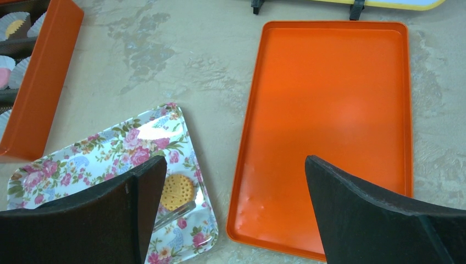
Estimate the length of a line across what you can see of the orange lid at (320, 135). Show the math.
True span ≈ 20.6 cm
Edge pixels: (243, 124), (412, 149)
Span in pixels = √((412 − 243)² + (149 − 124)²) = 171 px
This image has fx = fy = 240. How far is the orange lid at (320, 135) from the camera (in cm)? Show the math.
Distance from the camera = focal length × true span / span in pixels = 240 × 20.6 / 171 = 28.9 cm
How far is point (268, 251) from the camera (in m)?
0.280
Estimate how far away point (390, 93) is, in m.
0.310
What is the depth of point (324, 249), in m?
0.119
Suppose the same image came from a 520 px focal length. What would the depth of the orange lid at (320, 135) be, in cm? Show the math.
Distance from the camera = focal length × true span / span in pixels = 520 × 20.6 / 171 = 62.6 cm
